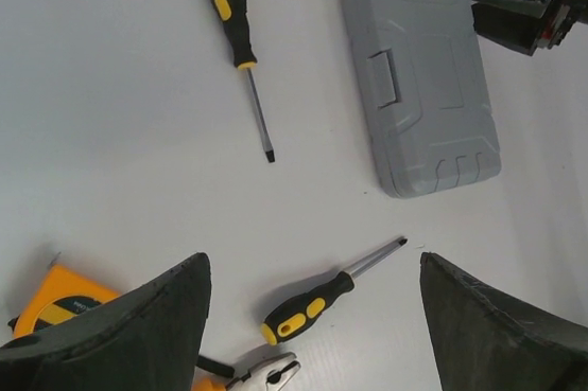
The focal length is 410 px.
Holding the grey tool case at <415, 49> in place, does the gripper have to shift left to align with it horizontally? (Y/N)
N

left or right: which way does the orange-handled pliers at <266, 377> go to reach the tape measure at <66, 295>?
left

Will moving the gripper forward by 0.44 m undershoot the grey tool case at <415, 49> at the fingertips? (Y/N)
N

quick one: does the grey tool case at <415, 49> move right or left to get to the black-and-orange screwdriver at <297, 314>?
left

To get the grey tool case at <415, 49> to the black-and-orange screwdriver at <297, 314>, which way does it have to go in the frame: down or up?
down

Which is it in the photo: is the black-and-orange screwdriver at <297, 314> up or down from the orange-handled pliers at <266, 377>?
up

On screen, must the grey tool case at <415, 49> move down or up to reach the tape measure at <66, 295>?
down

